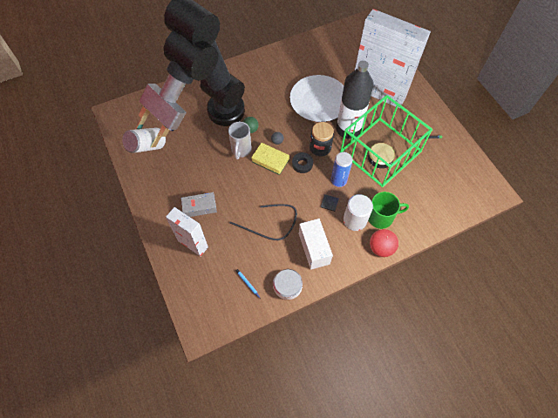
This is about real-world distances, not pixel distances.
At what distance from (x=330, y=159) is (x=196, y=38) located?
597 mm

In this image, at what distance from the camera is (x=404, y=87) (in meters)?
1.572

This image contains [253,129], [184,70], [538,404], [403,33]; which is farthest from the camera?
[538,404]

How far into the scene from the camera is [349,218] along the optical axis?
1.398 m

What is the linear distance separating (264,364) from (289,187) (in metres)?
0.790

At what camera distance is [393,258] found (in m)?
1.414

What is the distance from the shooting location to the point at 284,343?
1918 mm

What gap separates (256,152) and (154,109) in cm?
36.6

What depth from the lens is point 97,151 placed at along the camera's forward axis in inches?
91.81

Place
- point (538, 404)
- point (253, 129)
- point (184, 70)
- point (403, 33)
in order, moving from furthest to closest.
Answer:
1. point (538, 404)
2. point (253, 129)
3. point (403, 33)
4. point (184, 70)

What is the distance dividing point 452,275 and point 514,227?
39.7cm

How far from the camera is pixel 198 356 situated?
128.6cm

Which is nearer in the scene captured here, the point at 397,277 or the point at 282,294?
the point at 282,294

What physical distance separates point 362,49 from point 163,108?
2.235ft

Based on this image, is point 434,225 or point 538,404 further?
point 538,404

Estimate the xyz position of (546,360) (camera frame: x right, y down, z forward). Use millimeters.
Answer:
(1083, 613, 1890)

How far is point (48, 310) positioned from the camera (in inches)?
77.82

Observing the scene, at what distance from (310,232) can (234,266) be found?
0.823 feet

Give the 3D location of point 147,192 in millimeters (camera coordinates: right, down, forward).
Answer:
(-426, -55, 1513)

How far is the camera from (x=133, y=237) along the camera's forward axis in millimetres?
2126

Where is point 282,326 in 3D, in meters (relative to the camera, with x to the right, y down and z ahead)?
(0.013, 0.493, 1.948)

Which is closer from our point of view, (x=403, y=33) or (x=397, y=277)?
(x=403, y=33)

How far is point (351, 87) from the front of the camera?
4.576 ft
